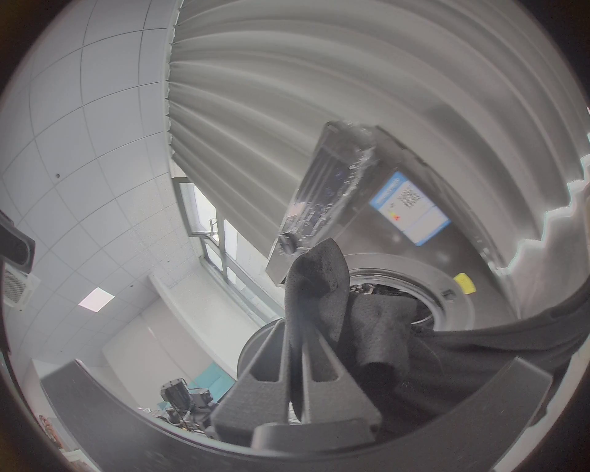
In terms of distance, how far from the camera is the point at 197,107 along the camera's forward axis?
92.1 cm

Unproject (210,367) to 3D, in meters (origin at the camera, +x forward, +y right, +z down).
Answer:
(2.373, -1.698, 2.630)

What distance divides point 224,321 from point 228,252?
1720 millimetres

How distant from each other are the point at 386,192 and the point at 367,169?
0.148ft

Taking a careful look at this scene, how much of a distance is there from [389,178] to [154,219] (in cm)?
291.0

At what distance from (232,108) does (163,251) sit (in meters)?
2.856

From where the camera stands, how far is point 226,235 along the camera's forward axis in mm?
2423

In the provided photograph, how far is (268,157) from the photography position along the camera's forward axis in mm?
843

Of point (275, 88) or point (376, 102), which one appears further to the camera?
point (275, 88)

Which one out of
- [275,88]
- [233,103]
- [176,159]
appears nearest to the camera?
[275,88]

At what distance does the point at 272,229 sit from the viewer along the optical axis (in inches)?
45.45

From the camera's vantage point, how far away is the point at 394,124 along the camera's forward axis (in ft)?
1.401

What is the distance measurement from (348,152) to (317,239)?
0.187 metres

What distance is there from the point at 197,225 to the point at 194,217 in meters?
0.206

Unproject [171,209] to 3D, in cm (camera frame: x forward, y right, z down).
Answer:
(212.3, -198.4, -42.3)

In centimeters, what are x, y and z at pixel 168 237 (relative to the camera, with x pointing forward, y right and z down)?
(239.7, -227.4, 3.1)

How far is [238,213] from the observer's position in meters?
1.283

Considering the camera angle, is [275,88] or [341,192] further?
[275,88]

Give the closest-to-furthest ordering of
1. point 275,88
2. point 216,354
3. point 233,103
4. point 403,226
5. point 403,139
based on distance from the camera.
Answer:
point 403,226
point 403,139
point 275,88
point 233,103
point 216,354

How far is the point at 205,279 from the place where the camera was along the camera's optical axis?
3.510 meters

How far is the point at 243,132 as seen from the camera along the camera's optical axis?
857mm

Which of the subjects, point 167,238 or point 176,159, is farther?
point 167,238

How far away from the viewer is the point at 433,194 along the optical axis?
176 millimetres
